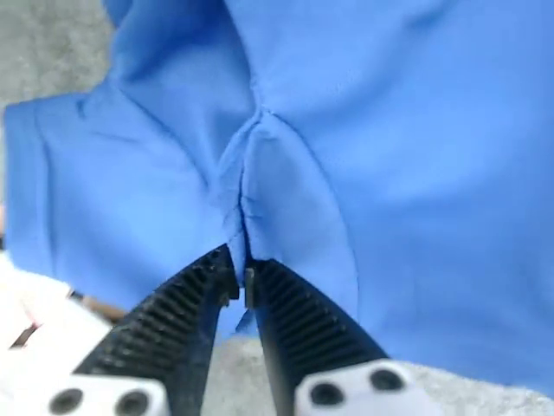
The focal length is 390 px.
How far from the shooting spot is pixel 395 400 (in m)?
0.073

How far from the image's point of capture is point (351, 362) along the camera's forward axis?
0.276 feet

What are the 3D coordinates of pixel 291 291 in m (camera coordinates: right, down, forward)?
(0.005, 0.025, 0.110)

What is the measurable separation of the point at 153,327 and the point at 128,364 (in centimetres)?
1.2

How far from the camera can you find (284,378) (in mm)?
84

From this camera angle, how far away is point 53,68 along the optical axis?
15.0 centimetres

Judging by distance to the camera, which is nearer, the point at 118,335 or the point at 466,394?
the point at 118,335

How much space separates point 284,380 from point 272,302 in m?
0.026

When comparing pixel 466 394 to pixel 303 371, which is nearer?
pixel 303 371

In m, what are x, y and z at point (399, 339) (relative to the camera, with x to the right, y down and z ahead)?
(0.054, 0.057, 0.167)

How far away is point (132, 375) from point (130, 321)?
1.6 cm

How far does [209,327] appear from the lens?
104 mm

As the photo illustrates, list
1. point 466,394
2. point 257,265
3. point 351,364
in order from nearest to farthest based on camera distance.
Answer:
1. point 351,364
2. point 257,265
3. point 466,394

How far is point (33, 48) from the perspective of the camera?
5.77 inches

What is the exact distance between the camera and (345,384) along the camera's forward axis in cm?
7.7

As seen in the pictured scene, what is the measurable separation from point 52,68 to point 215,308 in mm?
112

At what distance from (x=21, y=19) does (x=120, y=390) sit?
0.447 feet

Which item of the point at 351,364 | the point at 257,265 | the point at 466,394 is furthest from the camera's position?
the point at 466,394

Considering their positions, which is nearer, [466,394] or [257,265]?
[257,265]

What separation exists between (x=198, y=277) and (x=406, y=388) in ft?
0.204

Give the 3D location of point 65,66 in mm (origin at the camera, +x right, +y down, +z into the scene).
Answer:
(-78, -52, 150)

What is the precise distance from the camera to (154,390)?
0.074 meters

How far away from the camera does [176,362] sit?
8.5 cm
